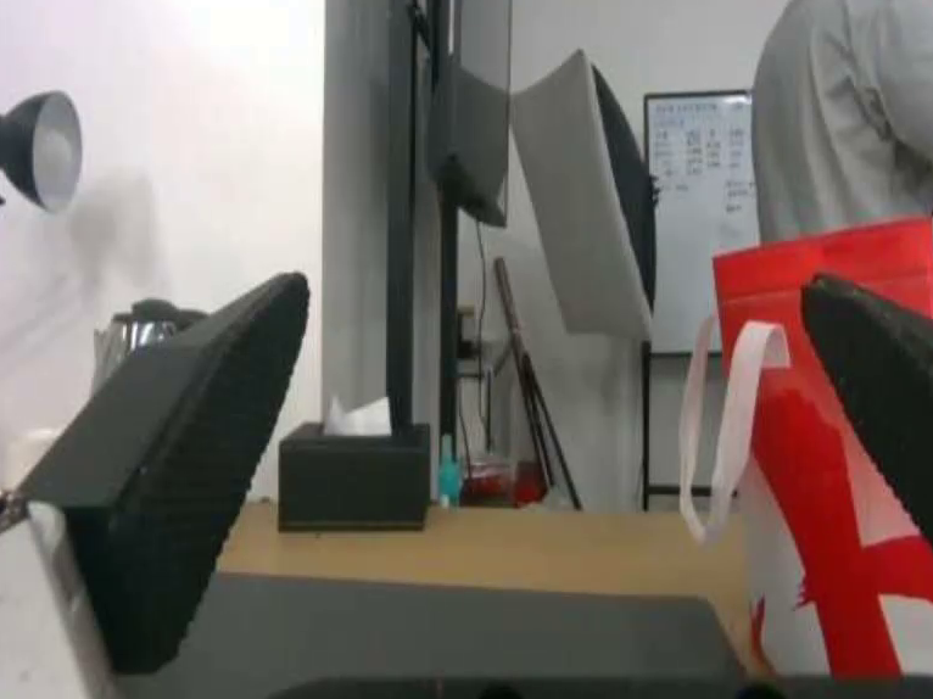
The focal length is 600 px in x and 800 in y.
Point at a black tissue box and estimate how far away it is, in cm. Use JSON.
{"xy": [342, 482], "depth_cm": 81.7}
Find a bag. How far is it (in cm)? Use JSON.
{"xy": [854, 598], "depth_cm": 34.6}
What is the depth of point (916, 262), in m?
0.33
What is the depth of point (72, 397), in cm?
94.9
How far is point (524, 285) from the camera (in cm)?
329.4
